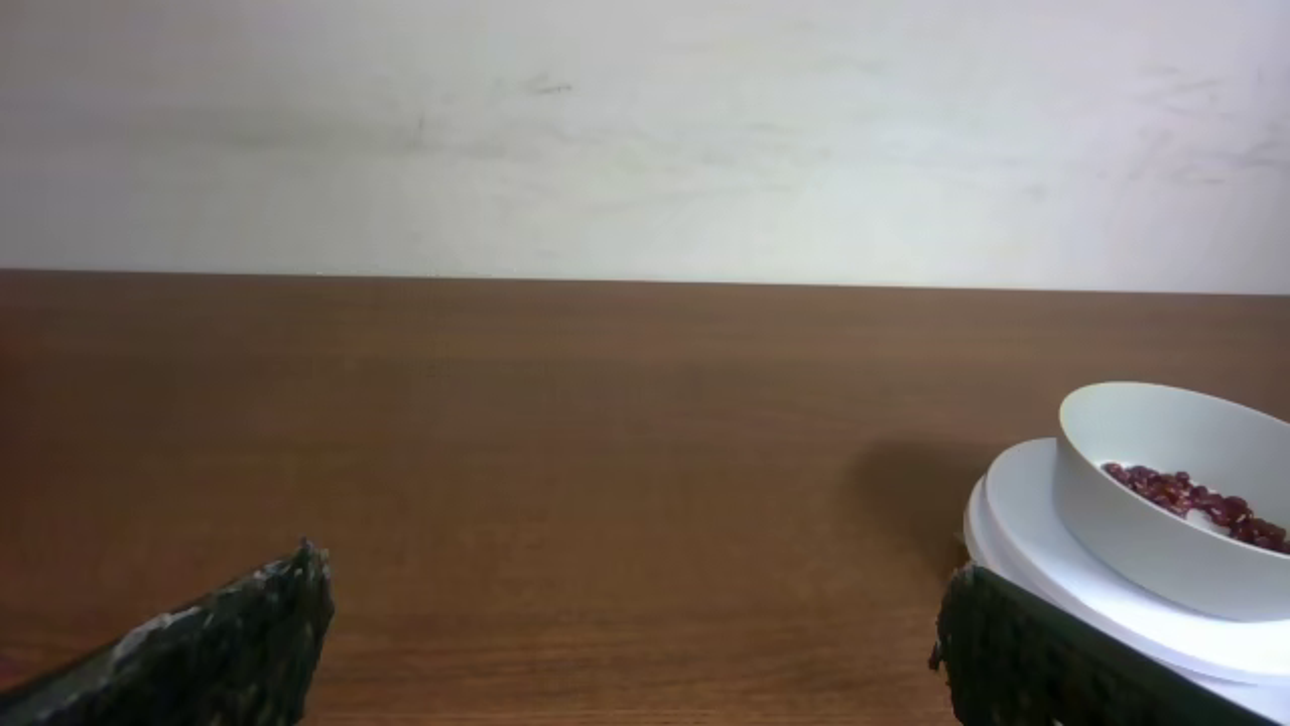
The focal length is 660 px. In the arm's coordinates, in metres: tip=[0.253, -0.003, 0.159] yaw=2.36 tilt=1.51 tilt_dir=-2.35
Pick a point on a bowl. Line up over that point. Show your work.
Bowl: pixel (1172, 430)
Where the gripper would land: below the picture
Gap right in the picture ≈ 0.265 m
Gap up in the picture ≈ 0.200 m
Picture right, in the arm's axes = (cos(yaw), sin(yaw)) = (cos(2.36), sin(2.36)) = (-0.710, 0.704)
Picture up, in the arm's axes = (-sin(yaw), cos(yaw)) = (-0.704, -0.710)
Move = gap right × picture right + gap up × picture up = 0.265 × (-0.710, 0.704) + 0.200 × (-0.704, -0.710) = (-0.329, 0.045) m
Goal = tip + move = (0.253, -0.003) + (-0.329, 0.045) = (-0.076, 0.042) m
Length of the move = √((-0.329)² + 0.045²) = 0.332 m
Lined up before moving (within 0.02 m)? 0.332 ≥ 0.02, so no
